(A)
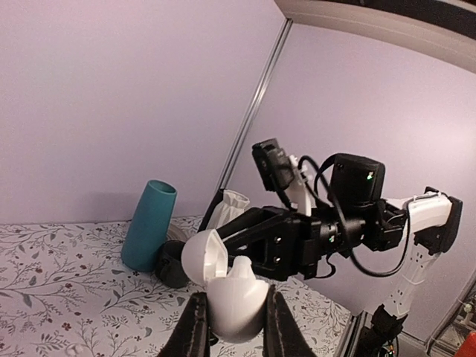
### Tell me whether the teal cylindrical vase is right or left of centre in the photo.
left

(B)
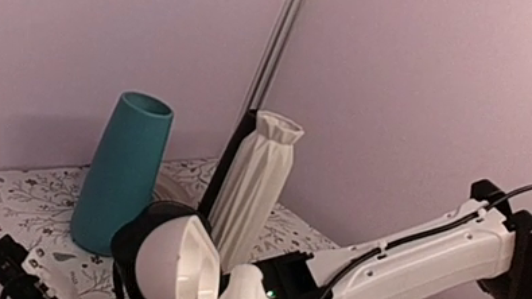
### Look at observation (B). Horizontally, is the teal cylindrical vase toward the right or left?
left

